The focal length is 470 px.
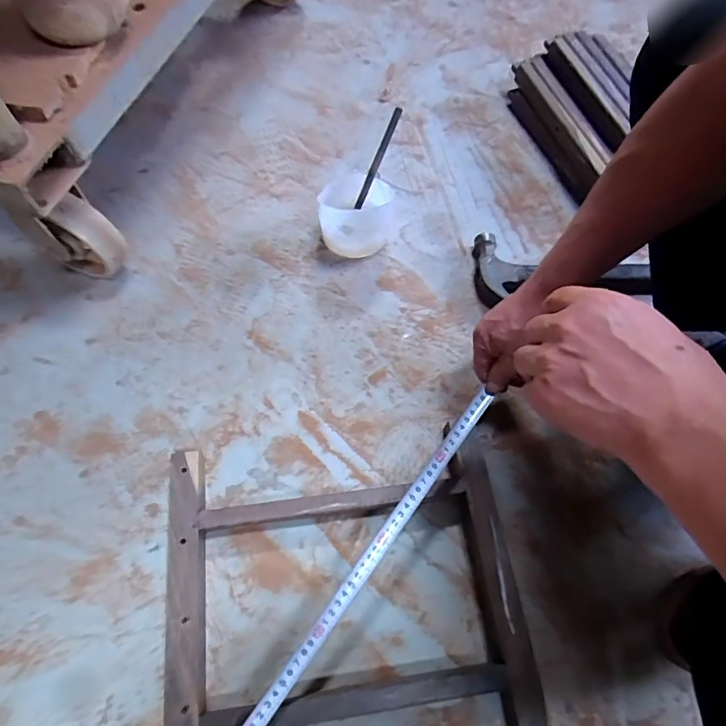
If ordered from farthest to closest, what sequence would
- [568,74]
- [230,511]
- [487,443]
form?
1. [568,74]
2. [487,443]
3. [230,511]

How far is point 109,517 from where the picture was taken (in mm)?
518

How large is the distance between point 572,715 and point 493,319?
38.9 centimetres

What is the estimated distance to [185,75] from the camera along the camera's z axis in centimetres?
84.0

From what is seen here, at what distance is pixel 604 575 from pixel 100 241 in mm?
684

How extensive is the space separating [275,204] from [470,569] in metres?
0.56

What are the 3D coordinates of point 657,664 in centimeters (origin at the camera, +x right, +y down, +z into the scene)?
(29.3, 30.0, 47.2)

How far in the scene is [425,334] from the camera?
627mm

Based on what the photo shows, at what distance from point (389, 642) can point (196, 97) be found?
2.865 feet

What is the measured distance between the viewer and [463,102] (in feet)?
2.72

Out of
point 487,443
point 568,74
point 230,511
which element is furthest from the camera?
point 568,74

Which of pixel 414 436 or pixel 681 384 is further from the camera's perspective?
pixel 414 436

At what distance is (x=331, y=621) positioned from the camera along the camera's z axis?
438mm

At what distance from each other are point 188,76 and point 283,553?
0.82m

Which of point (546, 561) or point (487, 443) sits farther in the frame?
point (487, 443)

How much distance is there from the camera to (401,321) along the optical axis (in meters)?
0.63

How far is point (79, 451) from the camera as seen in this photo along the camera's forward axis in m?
0.55

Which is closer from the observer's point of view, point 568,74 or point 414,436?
point 414,436

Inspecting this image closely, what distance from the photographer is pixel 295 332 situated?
0.62 metres

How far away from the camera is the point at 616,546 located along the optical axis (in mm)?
522

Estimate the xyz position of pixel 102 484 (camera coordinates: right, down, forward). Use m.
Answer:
(-0.292, 0.136, 0.532)

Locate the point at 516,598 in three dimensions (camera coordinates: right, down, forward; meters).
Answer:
(0.150, 0.230, 0.464)

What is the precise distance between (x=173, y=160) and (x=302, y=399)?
0.45m
